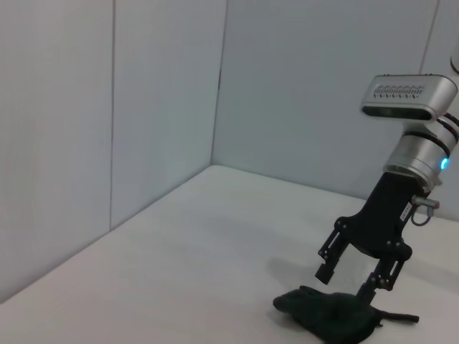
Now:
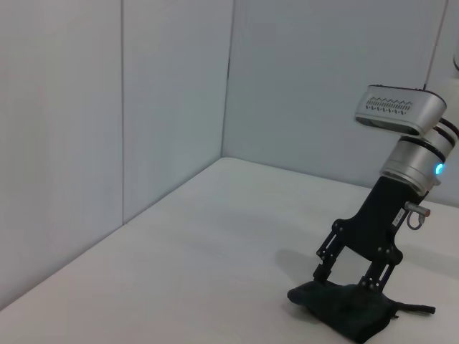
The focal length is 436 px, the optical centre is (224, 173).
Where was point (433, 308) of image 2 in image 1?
[417, 317]
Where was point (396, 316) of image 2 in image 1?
[381, 324]
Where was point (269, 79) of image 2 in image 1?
[259, 88]
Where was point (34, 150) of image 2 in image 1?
[20, 155]
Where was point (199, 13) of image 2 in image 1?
[189, 22]
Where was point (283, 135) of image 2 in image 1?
[272, 143]
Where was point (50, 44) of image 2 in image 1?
[39, 50]
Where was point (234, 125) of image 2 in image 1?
[224, 133]
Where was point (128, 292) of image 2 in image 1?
[113, 299]
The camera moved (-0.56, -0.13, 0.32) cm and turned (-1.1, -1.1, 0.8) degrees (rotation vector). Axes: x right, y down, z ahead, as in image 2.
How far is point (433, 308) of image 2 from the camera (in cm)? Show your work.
Match in image 1: (417, 317)
Lens distortion: small
Corrected for the turn = (417, 317) rotated by (1.1, 1.1, -0.8) degrees = (428, 306)
Parallax in x = 428 − 433 = -5 px, too small to triangulate
Depth ≈ 57.7 cm
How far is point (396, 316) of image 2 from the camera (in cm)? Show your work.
Match in image 1: (381, 324)
Lens distortion: small
Corrected for the turn = (381, 324) rotated by (1.1, 1.1, -0.8) degrees = (392, 313)
Parallax in x = 392 − 396 = -4 px, too small to triangulate
Depth ≈ 56.2 cm
